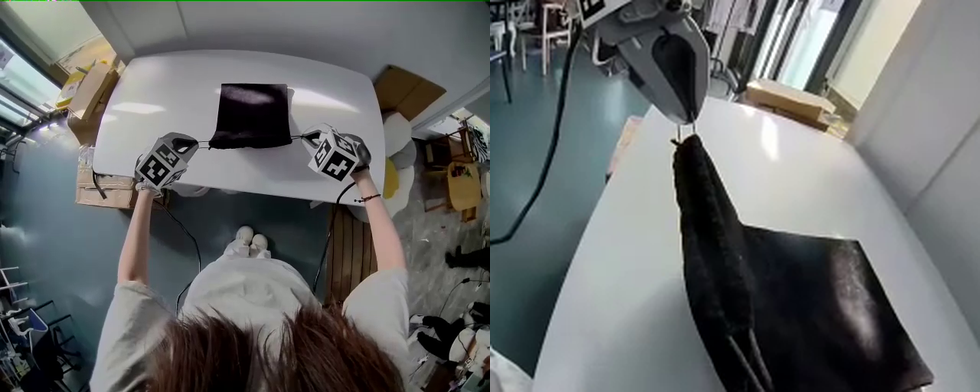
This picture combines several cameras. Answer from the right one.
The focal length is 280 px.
What depth does the camera see the spot at (x=787, y=273) at? Reply in plain English.
=> Roughly 33.7cm from the viewpoint.
Please compare the bag at (x=798, y=294) and the spot at (x=788, y=135) and say which is nearer to the camera. Reply in plain English.
=> the bag at (x=798, y=294)
which one closer to camera, the spot at (x=766, y=322) or the spot at (x=807, y=288)? Reply in plain English.
=> Going with the spot at (x=766, y=322).
